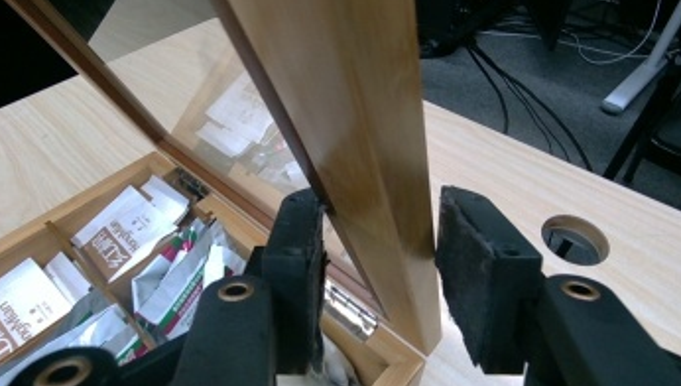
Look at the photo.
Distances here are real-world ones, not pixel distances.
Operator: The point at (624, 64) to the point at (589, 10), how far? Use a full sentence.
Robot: The point at (589, 10) lies at a distance from the point at (624, 64) of about 0.371 m.
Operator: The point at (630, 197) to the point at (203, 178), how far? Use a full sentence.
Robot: As the crow flies, the point at (630, 197) to the point at (203, 178) is 0.350 m.
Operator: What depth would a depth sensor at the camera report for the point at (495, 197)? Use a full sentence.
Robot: Looking through the camera, the point at (495, 197) is about 0.367 m away.
